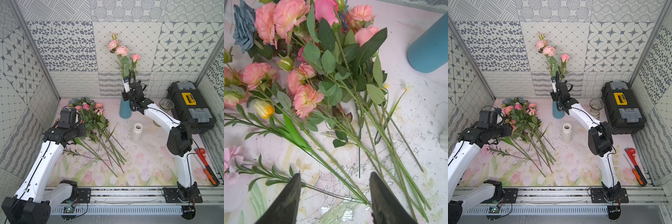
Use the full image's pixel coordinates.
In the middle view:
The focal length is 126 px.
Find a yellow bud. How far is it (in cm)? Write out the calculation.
Position in the image: (263, 108)
Edges: (255, 100), (270, 115)
Apparent size = √((270 − 255)² + (115 − 100)²) = 21 px
True size ≈ 4.3 cm
Depth = focal length × true size / apparent size = 126 × 4.3 / 21 = 25.8 cm
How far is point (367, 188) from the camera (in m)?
0.296
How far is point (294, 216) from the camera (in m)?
0.082
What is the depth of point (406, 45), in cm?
39.0
